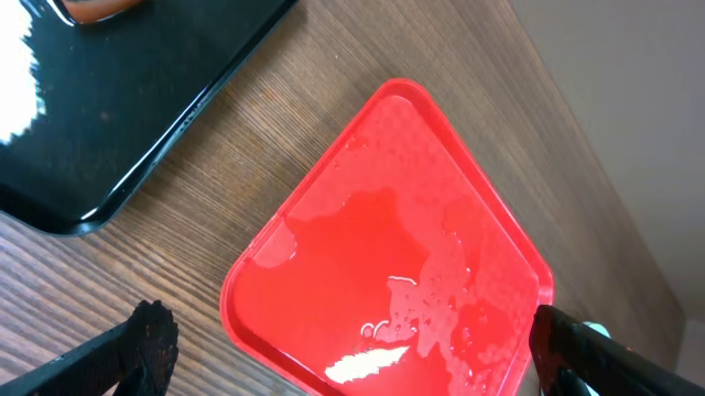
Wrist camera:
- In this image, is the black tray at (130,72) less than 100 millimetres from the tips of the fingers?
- no
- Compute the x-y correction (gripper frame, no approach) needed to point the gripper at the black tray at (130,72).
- left: 151 millimetres, then up: 44 millimetres
